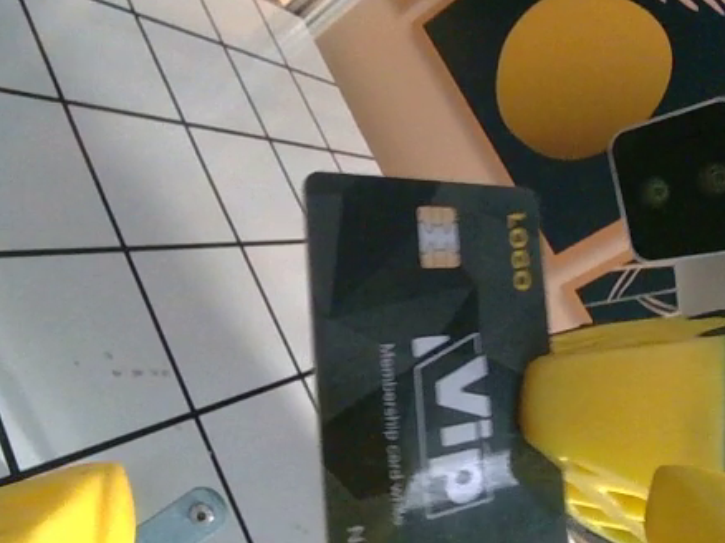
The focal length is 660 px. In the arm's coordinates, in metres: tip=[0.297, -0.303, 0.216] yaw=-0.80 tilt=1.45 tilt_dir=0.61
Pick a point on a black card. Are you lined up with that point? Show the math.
Black card: pixel (444, 512)
Spot straight below the gripper: (319, 527)
Error right in the picture ≈ 0.021 m
Error up in the picture ≈ 0.009 m
Picture right, in the arm's axes = (cos(yaw), sin(yaw)) = (cos(-0.80), sin(-0.80)) = (0.697, -0.717)
Picture up, in the arm's axes = (-sin(yaw), cos(yaw)) = (0.717, 0.697)
Move = error right · picture right + error up · picture up = 0.021 · (0.697, -0.717) + 0.009 · (0.717, 0.697) = (0.021, -0.009) m
Goal = tip + move = (0.297, -0.303) + (0.021, -0.009) = (0.318, -0.312) m
Length of the move = √(0.021² + (-0.009)²) = 0.023 m
Lined up (within 0.02 m)? 0.023 ≥ 0.02, so no
